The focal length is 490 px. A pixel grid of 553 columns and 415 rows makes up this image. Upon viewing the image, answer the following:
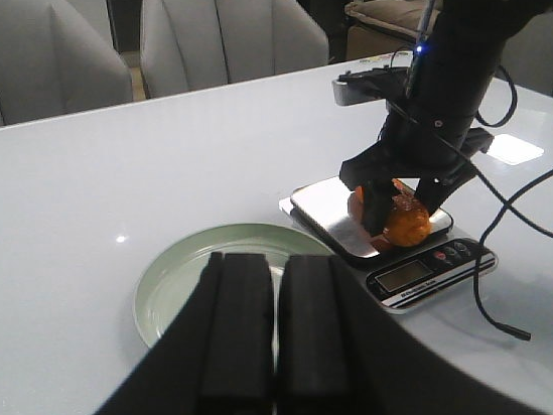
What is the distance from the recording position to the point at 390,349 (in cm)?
7.8

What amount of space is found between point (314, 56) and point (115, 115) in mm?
577

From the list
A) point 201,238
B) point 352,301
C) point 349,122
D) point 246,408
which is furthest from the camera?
point 349,122

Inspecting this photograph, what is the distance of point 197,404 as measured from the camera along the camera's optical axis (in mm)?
70

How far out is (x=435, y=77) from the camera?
1.231 feet

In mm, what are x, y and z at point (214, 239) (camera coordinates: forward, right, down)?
(525, -66, 33)

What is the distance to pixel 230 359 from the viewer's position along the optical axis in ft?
0.258

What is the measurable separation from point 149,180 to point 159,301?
0.251m

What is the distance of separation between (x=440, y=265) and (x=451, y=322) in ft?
0.183

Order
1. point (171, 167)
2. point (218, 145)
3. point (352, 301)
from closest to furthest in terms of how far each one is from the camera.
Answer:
point (352, 301)
point (171, 167)
point (218, 145)

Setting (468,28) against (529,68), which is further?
(529,68)

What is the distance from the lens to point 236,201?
0.621 meters

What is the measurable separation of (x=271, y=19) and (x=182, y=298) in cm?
95.1

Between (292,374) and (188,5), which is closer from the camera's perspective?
(292,374)

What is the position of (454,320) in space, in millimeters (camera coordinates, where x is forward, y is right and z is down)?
(460, 162, 103)

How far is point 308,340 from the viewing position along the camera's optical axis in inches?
3.45

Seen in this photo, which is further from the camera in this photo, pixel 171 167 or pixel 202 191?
pixel 171 167

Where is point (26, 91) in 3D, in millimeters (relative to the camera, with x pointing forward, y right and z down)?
(1037, -527, -246)

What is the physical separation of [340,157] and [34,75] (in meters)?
0.708

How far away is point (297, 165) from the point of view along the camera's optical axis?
69.8 cm

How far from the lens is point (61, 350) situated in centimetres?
43.2

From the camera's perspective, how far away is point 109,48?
1.037 meters

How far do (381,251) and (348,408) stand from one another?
414mm
